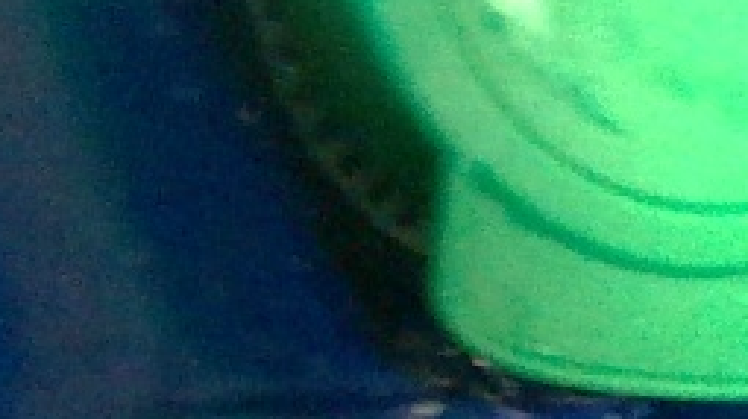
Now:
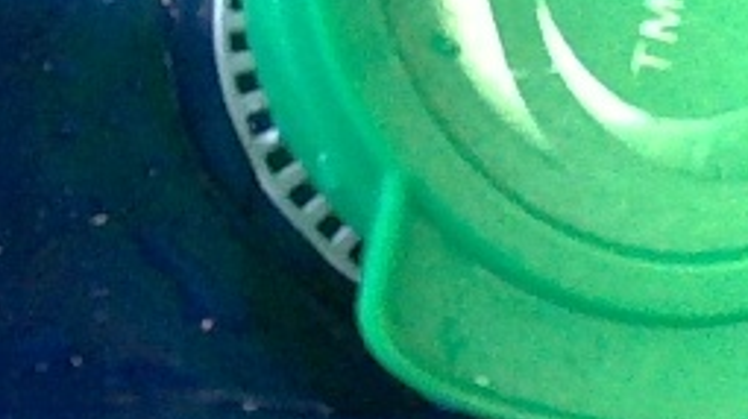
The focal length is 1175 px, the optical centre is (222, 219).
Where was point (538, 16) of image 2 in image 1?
moved
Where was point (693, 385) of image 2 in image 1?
moved
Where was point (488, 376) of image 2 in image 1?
moved
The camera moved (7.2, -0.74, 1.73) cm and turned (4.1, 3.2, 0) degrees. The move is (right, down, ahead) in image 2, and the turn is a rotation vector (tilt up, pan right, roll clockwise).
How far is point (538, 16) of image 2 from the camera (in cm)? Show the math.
Match in image 1: it moved, so can't triangulate
Depth by eye ≈ 5.6 cm
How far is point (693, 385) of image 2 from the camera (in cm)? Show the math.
Match in image 1: it moved, so can't triangulate
Depth by eye ≈ 5.7 cm
